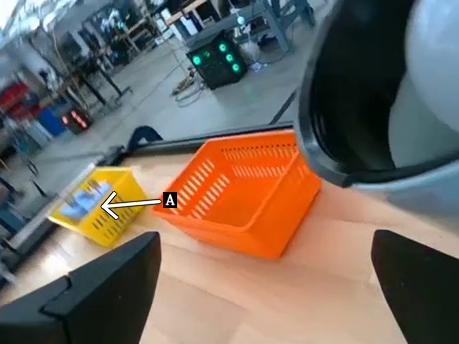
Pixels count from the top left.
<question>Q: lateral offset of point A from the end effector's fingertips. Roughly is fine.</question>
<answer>19 centimetres to the left.</answer>
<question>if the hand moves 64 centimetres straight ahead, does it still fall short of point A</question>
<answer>No.</answer>
